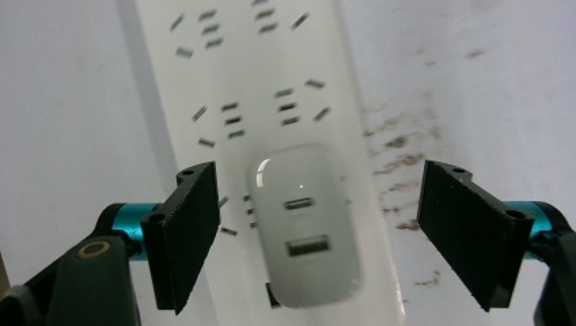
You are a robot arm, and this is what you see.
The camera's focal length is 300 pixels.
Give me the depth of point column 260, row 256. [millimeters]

136 millimeters

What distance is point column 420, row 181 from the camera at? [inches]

6.2 inches

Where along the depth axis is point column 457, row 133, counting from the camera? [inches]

6.1 inches

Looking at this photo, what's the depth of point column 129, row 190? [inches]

6.6 inches

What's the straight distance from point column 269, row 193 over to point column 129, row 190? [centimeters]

8.9 centimeters

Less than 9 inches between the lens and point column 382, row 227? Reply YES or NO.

YES

